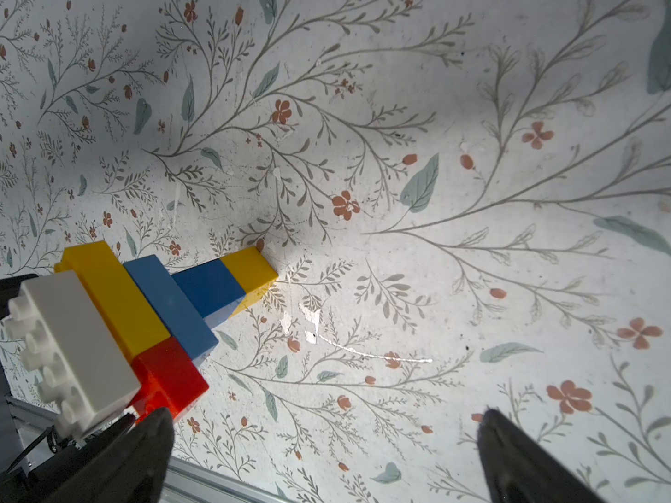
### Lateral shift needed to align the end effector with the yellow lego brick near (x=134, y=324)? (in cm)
Left 10 centimeters

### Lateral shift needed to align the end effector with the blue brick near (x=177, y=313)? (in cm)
Left 8 centimeters

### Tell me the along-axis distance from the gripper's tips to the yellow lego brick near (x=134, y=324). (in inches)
Approx. 2 inches

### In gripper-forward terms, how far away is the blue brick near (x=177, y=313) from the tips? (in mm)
Approx. 75 millimeters

